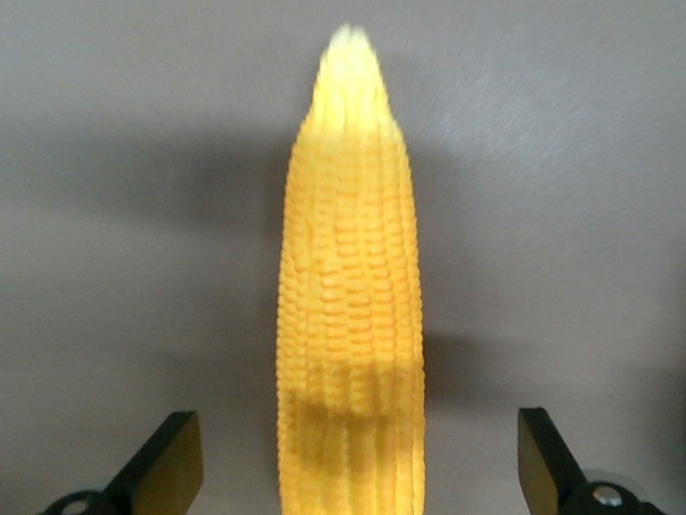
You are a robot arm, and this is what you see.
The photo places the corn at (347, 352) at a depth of 15.3cm.
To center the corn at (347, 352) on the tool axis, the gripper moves 0.3cm to the left and 2.4cm up.
